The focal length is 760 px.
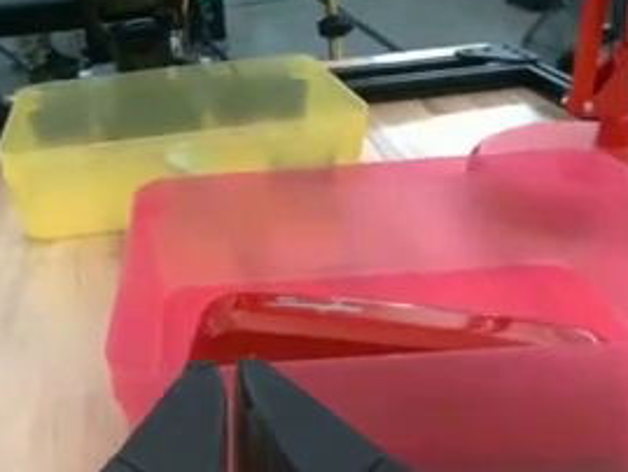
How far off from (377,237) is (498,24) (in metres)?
4.54

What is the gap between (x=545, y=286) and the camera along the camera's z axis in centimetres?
45.3

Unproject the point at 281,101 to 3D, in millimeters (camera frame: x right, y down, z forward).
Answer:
(-30, -113, 653)

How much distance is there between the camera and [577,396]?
11.66 inches

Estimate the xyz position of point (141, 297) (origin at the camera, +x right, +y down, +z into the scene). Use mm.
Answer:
(-84, 30, 357)

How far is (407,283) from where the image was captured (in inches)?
18.05

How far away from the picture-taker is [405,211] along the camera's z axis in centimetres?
45.1

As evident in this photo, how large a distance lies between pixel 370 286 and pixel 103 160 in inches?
7.43

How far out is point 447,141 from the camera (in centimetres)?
66.4

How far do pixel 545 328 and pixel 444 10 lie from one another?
5.00 meters

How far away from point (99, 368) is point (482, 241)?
0.23 m

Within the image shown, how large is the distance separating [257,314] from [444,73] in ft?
1.71

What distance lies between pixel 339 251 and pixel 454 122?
293mm

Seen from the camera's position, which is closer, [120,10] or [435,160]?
[435,160]

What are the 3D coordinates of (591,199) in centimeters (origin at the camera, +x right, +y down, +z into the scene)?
(14.4, -1.9, 44.0)

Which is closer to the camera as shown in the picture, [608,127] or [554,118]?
[608,127]

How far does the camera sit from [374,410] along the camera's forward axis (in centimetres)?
28.8

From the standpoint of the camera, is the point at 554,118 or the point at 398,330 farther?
the point at 554,118

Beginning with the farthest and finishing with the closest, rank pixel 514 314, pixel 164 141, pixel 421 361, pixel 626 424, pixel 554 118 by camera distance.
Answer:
pixel 554 118 > pixel 164 141 > pixel 514 314 > pixel 626 424 > pixel 421 361

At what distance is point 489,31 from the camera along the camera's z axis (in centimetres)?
455.3

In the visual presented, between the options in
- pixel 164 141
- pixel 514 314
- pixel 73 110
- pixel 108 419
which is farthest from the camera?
pixel 73 110

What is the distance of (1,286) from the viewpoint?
45.1 cm

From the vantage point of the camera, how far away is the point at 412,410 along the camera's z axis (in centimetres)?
29.0
